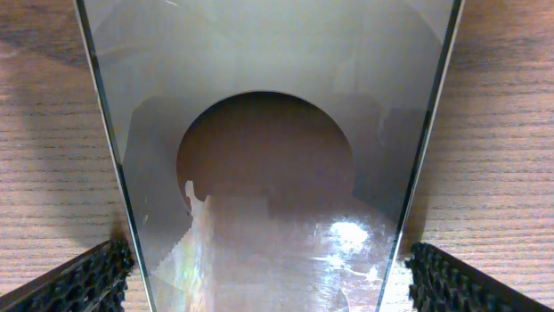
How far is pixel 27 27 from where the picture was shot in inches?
2.62

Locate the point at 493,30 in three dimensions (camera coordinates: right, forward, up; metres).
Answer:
(0.053, 0.069, 0.030)

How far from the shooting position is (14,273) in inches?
3.91

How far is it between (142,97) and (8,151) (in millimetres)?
46

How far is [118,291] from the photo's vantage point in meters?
0.088

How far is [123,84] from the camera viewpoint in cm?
6.8

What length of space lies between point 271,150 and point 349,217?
0.032m

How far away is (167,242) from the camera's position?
8.8 cm

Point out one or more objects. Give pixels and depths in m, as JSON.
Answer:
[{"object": "phone", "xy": [270, 102], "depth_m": 0.070}]

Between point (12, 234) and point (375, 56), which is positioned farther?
point (12, 234)

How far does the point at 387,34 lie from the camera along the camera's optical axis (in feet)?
0.211

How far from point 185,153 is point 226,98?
0.019 metres

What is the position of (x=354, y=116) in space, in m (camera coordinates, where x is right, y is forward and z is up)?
(0.019, 0.072, 0.010)

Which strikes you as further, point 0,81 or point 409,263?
point 409,263

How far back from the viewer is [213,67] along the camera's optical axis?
6.6 cm

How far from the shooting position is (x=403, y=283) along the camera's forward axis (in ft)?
0.346

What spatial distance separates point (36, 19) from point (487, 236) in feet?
0.470
